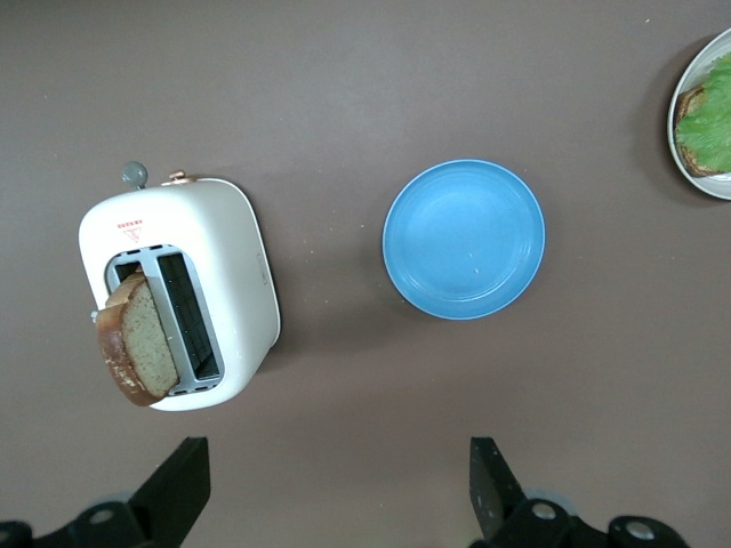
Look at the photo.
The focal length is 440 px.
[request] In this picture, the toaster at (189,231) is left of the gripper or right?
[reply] Left
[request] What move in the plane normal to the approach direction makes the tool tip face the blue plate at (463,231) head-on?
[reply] 0.127 m right, then 0.087 m up
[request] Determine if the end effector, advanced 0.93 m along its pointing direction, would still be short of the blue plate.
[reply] No
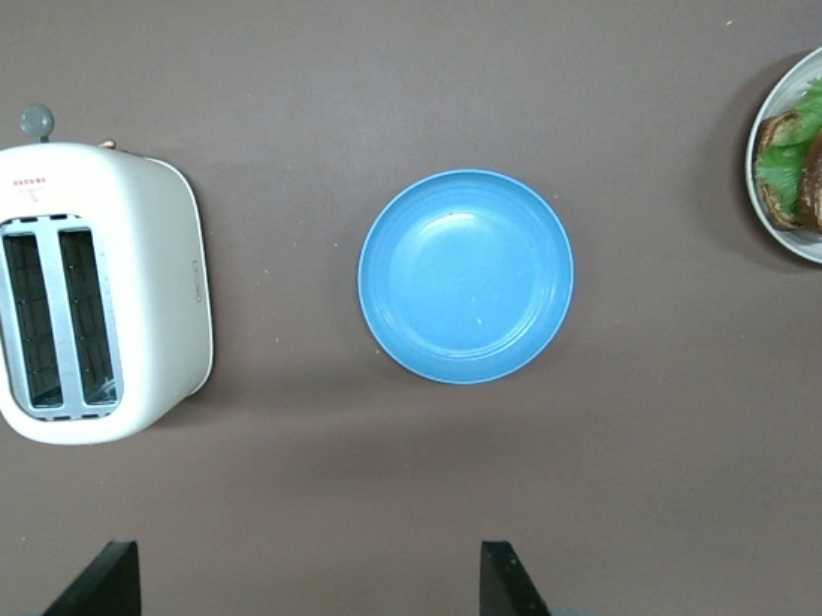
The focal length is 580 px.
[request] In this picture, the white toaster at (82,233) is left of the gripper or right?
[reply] Left
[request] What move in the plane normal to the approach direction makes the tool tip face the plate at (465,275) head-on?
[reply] 0.120 m right, then 0.083 m up
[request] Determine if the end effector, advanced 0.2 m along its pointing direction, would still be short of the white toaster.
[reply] Yes
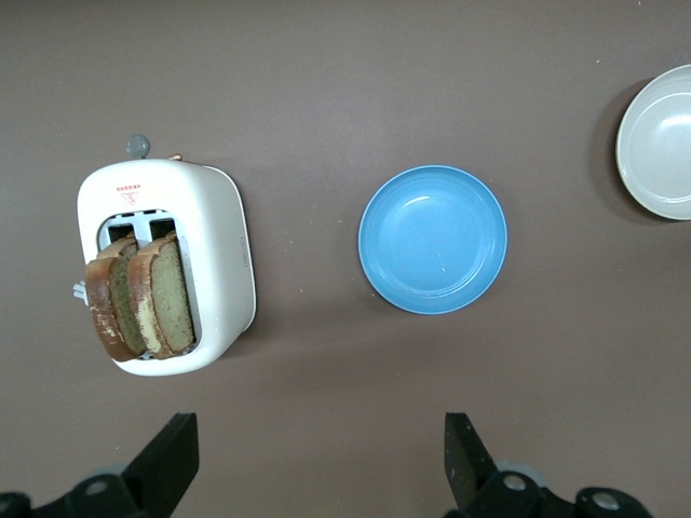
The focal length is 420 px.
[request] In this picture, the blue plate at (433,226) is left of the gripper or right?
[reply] Right
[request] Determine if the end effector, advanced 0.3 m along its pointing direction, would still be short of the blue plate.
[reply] Yes
